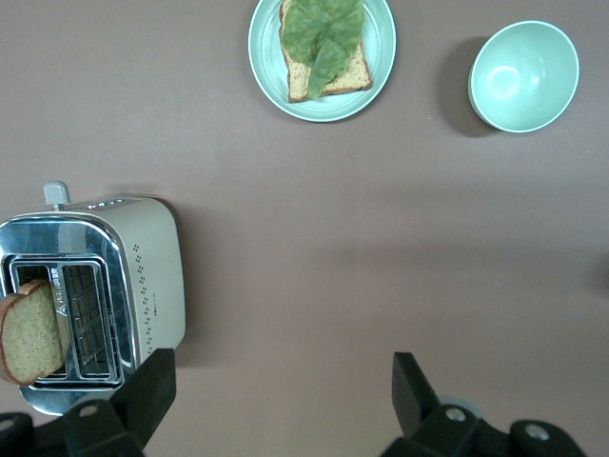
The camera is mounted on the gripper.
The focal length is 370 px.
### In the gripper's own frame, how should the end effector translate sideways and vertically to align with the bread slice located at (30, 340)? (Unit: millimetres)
left 293 millimetres / down 76 millimetres

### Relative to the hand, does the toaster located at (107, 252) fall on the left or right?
left

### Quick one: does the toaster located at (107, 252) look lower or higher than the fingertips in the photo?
higher

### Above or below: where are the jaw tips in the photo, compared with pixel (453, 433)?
above

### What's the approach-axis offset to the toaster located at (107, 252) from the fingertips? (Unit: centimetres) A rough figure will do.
24 centimetres

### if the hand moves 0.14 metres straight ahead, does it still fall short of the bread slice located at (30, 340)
yes

